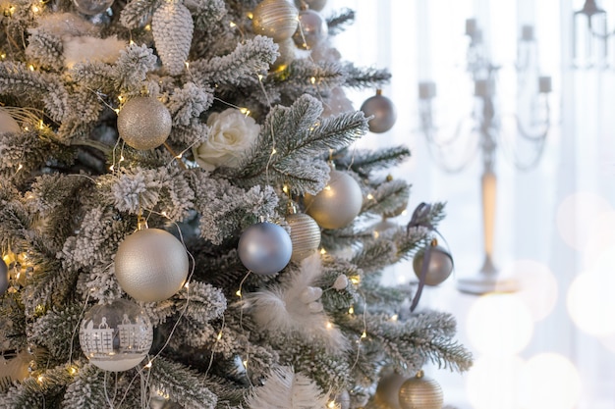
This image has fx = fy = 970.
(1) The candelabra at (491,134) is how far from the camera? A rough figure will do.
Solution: I'd say 9 feet.
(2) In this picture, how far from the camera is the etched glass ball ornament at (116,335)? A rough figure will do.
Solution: I'd estimate 4 feet.
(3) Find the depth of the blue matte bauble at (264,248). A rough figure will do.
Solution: It's about 4 feet away.
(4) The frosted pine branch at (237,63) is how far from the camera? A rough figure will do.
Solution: The camera is 4 feet from the frosted pine branch at (237,63).
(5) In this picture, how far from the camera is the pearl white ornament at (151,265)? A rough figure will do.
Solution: It's 4 feet away.
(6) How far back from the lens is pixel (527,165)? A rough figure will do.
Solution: Pixel (527,165) sits about 9 feet away.
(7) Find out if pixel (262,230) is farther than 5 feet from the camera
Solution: No.
